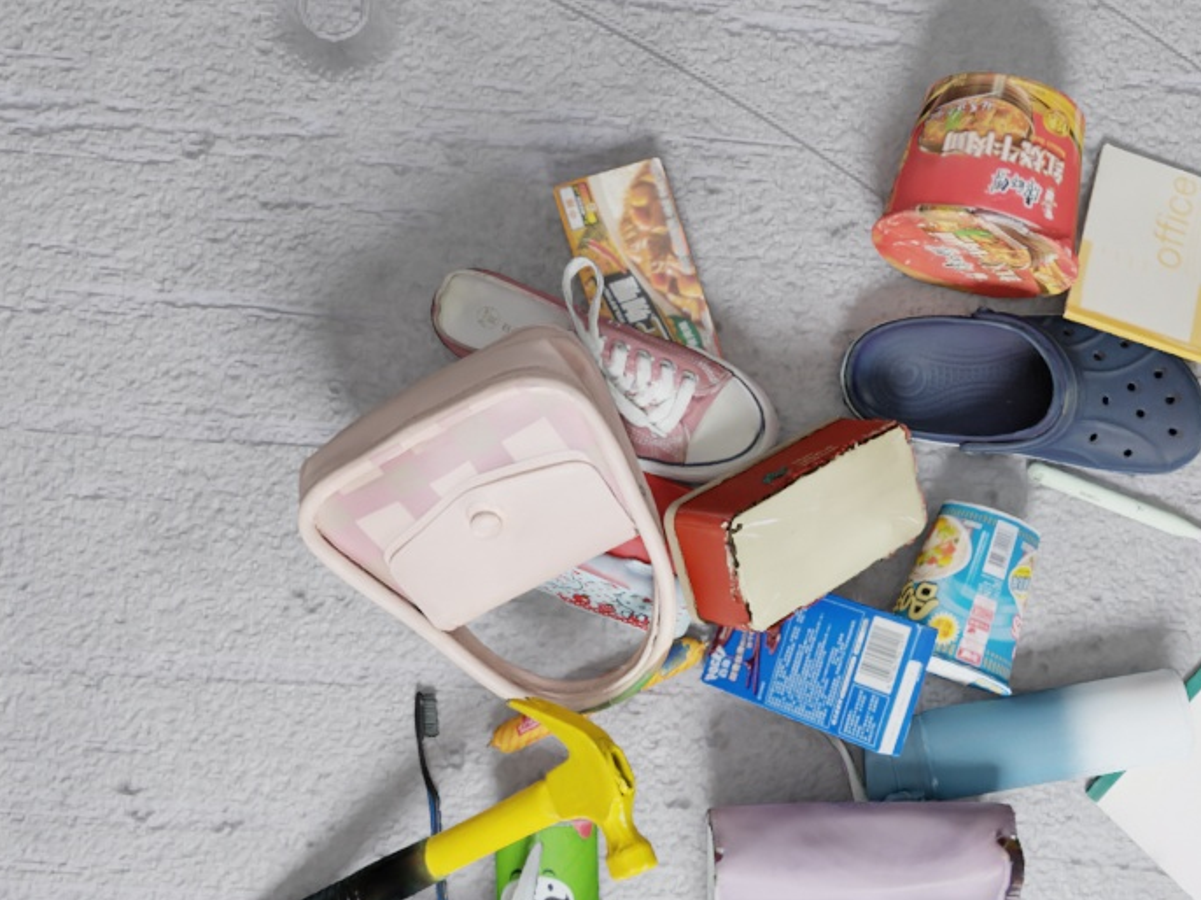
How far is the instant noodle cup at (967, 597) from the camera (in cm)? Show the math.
Edge pixels: (982, 506), (948, 679)
True span parallel to the image plane ~ 11.8 cm
Span in the image = sqrt((982 - 948)**2 + (679 - 506)**2) = 176 px
Focal length ~ 1610 px
Distance from the camera = focal length * true span / span in the image = 1610 * 11.8 / 176 = 107.9 cm
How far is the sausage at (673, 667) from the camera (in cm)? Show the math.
Edge pixels: (490, 745), (707, 643)
True span parallel to the image plane ~ 16.1 cm
Span in the image = sqrt((707 - 490)**2 + (745 - 643)**2) = 240 px
Distance from the camera = focal length * true span / span in the image = 1610 * 16.1 / 240 = 108.0 cm
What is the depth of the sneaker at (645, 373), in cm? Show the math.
Edge pixels: (432, 301), (765, 452)
True span parallel to the image plane ~ 23.3 cm
Span in the image = sqrt((765 - 432)**2 + (452 - 301)**2) = 366 px
Distance from the camera = focal length * true span / span in the image = 1610 * 23.3 / 366 = 102.5 cm
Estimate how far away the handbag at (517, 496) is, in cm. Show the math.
Edge pixels: (428, 375), (596, 708)
True span parallel to the image plane ~ 22.7 cm
Span in the image = sqrt((596 - 428)**2 + (708 - 375)**2) = 373 px
Distance from the camera = focal length * true span / span in the image = 1610 * 22.7 / 373 = 98.0 cm
